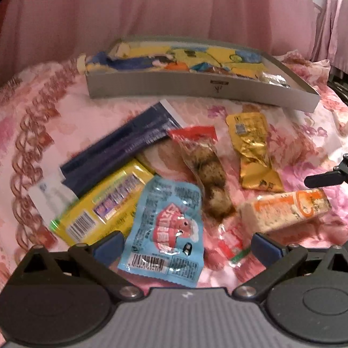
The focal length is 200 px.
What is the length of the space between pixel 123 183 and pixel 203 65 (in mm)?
202

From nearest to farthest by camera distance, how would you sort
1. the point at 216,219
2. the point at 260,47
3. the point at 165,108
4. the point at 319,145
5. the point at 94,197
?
the point at 94,197
the point at 216,219
the point at 165,108
the point at 319,145
the point at 260,47

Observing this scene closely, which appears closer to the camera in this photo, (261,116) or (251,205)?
(251,205)

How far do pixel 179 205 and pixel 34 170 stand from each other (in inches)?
5.71

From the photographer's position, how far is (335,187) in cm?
22.7

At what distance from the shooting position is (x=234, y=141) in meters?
0.22

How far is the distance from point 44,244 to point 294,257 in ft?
0.59

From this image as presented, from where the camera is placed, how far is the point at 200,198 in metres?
0.18

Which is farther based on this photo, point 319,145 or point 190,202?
point 319,145

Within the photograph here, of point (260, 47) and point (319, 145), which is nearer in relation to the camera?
point (319, 145)

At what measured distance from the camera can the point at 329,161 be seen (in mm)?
267

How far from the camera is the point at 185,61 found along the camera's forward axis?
0.34 metres

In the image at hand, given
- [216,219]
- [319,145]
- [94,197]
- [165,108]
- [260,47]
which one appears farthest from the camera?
[260,47]

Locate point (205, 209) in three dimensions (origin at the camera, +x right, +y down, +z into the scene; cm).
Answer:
(2.9, 3.3, 18.3)

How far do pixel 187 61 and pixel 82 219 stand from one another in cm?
33.3

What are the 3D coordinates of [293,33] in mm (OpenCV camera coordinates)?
(313, -393, 364)

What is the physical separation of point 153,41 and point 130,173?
0.37 metres

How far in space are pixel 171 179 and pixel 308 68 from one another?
0.51m

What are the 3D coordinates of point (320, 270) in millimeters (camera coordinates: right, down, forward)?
(60, 39, 58)

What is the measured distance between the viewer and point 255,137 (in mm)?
225

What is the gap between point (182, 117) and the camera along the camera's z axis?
0.718 feet

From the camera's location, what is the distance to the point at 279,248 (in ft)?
0.31

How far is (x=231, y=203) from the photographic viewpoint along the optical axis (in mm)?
187
